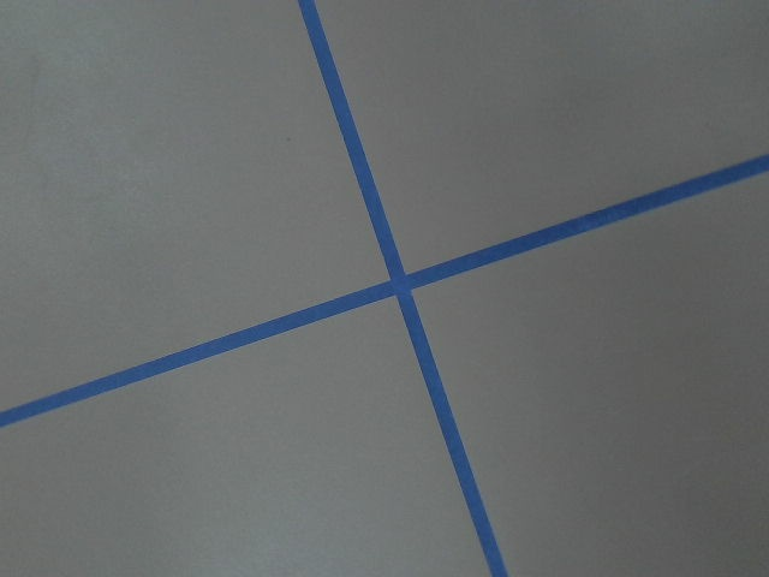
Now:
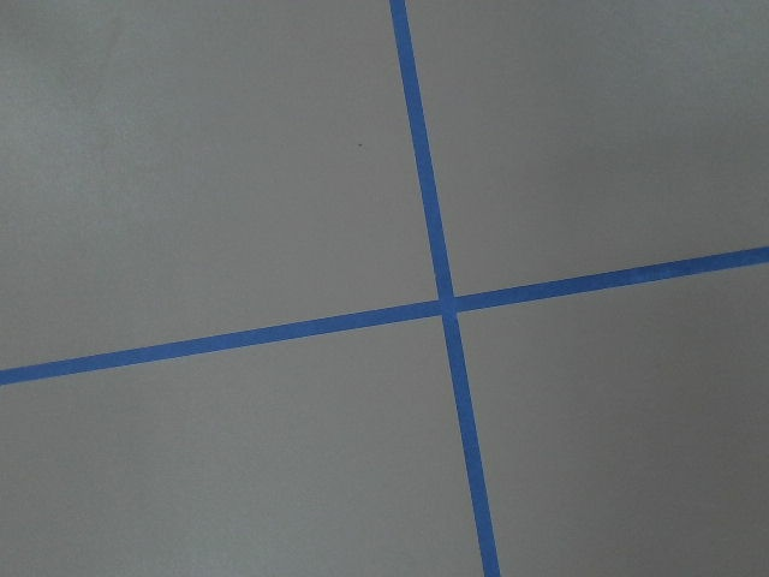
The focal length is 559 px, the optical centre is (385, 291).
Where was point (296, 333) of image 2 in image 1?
[259, 335]
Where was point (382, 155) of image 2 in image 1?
[312, 146]
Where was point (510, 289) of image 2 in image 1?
[459, 258]
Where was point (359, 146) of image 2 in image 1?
[288, 140]
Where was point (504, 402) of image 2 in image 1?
[471, 370]
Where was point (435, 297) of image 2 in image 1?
[387, 278]
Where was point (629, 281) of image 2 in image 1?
[577, 231]
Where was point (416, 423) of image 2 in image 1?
[389, 404]
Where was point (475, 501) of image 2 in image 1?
[458, 471]
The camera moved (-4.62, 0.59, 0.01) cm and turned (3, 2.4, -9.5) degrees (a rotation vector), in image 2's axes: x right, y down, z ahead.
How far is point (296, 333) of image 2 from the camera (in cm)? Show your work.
In image 1: (259, 335)
Lens distortion: small
Corrected for the turn = (259, 335) rotated by (-3, -2.4, 9.5) degrees = (226, 341)
Disparity in x = 226 - 296 = -70 px
Pixels from centre = 226 - 385 = -159 px
Depth = (focal length * move right - pixels from centre * move ahead) / disparity = (559 * (-4.62) - (-159) * 0.01) / (-70) = (-2582.58 - (-1.59)) / (-70) = -2580.99 / (-70) = 36.9 cm
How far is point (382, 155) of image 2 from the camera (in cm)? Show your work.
In image 1: (312, 146)
Lens distortion: small
Corrected for the turn = (312, 146) rotated by (-3, -2.4, 9.5) degrees = (312, 164)
Disparity in x = 312 - 382 = -70 px
Pixels from centre = 312 - 385 = -73 px
Depth = (focal length * move right - pixels from centre * move ahead) / disparity = (559 * (-4.62) - (-73) * 0.01) / (-70) = (-2582.58 - (-0.73)) / (-70) = -2581.85 / (-70) = 36.9 cm
